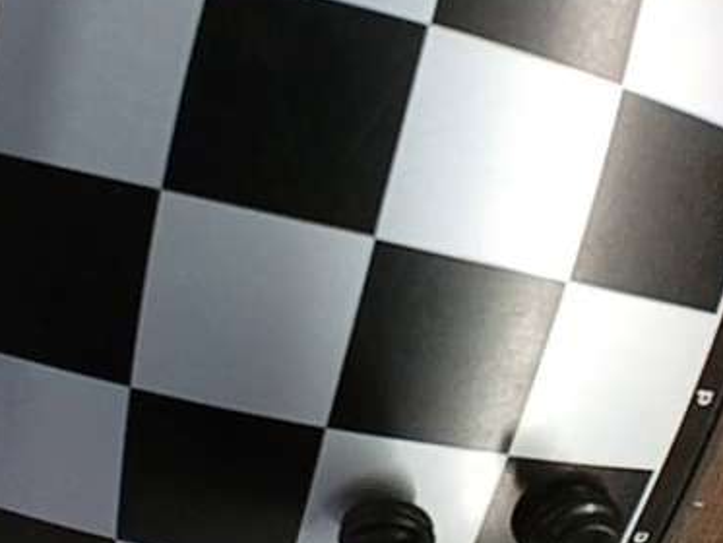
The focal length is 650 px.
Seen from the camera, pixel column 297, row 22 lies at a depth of 3.4 inches.
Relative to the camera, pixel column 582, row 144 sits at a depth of 3.7 inches.
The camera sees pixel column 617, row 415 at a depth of 4.2 inches.
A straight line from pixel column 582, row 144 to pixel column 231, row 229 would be 2.1 inches long.
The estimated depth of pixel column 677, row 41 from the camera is 3.6 inches.
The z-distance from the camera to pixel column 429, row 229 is 3.7 inches.
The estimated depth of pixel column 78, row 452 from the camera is 3.9 inches.
